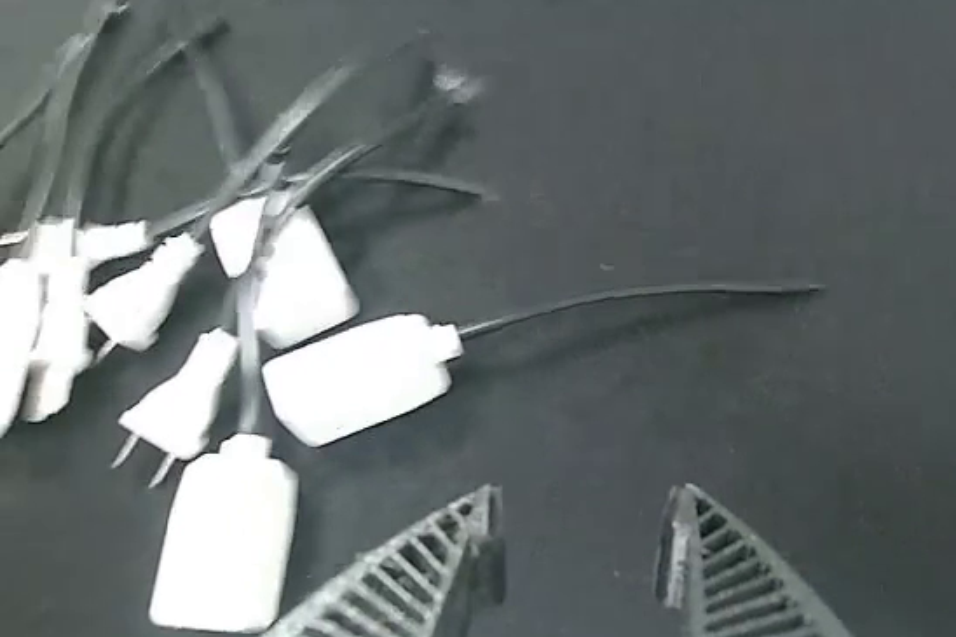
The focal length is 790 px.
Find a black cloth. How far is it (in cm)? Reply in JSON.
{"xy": [890, 142], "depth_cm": 28.4}
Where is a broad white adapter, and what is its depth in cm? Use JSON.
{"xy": [304, 299], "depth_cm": 25.4}
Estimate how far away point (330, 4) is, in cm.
30.8
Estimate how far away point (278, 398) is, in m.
0.236
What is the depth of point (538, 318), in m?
0.267
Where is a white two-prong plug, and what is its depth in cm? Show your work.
Location: (171, 417)
Opposite edges: (158, 386), (206, 434)
Span in pixels = √((206 - 158)² + (434 - 386)²) = 68 px
Real span ≈ 2.0 cm
Distance from the camera = focal length × real span / span in pixels = 790 × 2.0 / 68 = 23.2 cm
